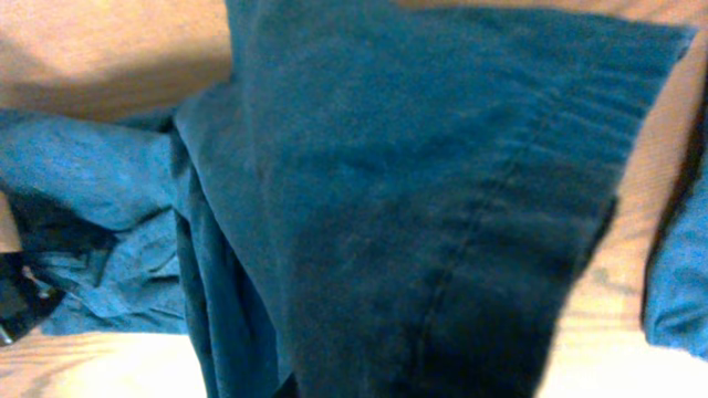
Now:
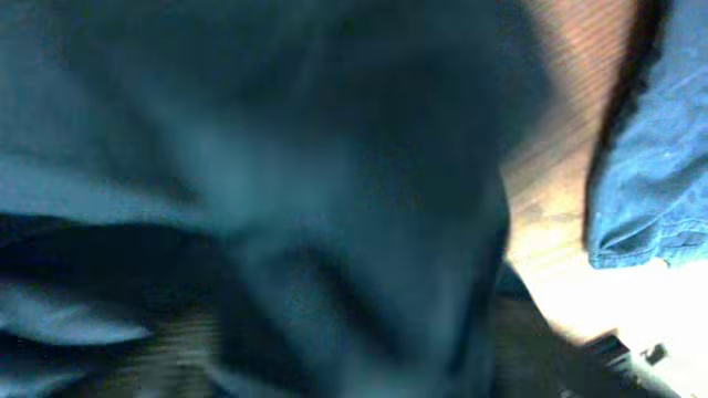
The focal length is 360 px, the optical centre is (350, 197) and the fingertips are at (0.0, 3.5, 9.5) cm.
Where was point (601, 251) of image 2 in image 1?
[656, 328]
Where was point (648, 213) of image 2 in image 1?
[698, 302]
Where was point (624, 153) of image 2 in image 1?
[678, 242]
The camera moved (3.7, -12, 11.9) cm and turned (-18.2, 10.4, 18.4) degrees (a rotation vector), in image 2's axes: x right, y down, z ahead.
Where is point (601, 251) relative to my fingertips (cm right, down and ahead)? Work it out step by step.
Match in image 1: (656, 328)
Lens distortion: small
Without the rotation = (656, 328) rotated by (18.2, -10.4, -18.4) degrees = (558, 124)
Parallax in y = 124 - 251 = -127 px
Pixels from centre = 124 - 197 = -73 px
Depth = (focal length * move down - pixels from centre * move ahead) / parallax = (360 * (-12) - (-73) * 11.9) / (-127) = (-4320 - (-868.7)) / (-127) = -3451.3 / (-127) = 27.2 cm
Right of the camera = (x - centre x) * depth / focal length = (601 - 350) * 27.2 / 360 = 19.0 cm
Down from the camera = (y - centre y) * depth / focal length = (251 - 197) * 27.2 / 360 = 4.1 cm
Offset = (right, down, depth) - fingertips = (19.0, 4.1, 27.2) - (0.0, 3.5, 9.5) = (19.0, 0.6, 17.7) cm
Would the fingertips close on that exact spot? no
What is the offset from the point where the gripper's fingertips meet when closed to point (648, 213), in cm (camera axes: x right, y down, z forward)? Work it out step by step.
Match in image 1: (698, 302)
Lens distortion: small
Without the rotation = (698, 302) rotated by (18.2, -10.4, -18.4) degrees = (587, 91)
Parallax in y = 91 - 213 = -122 px
Pixels from centre = 91 - 197 = -106 px
Depth = (focal length * move down - pixels from centre * move ahead) / parallax = (360 * (-12) - (-106) * 11.9) / (-122) = (-4320 - (-1261.4)) / (-122) = -3058.6 / (-122) = 25.1 cm
Right of the camera ~ 21.1 cm
Down from the camera ~ 1.2 cm
Offset = (right, down, depth) - fingertips = (21.1, 1.2, 25.1) - (0.0, 3.5, 9.5) = (21.1, -2.3, 15.6) cm
Would the fingertips close on that exact spot? no
